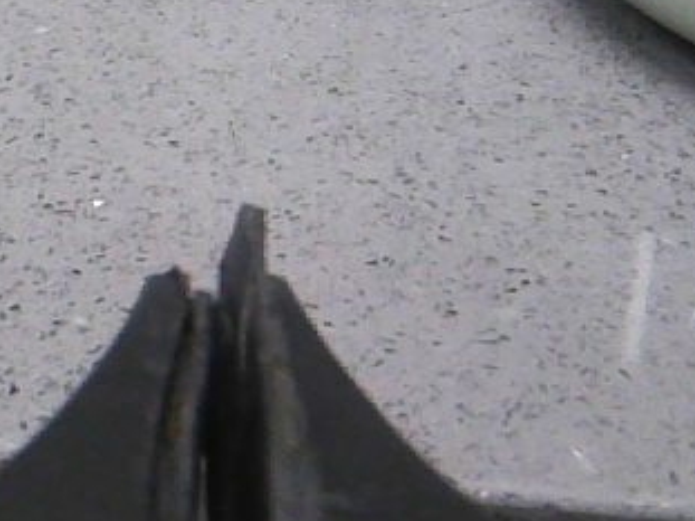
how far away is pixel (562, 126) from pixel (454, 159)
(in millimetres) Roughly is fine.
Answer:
35
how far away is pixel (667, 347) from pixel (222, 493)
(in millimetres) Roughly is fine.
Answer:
141
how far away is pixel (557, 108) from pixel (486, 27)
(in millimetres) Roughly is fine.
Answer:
48
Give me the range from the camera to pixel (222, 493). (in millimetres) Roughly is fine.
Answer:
103
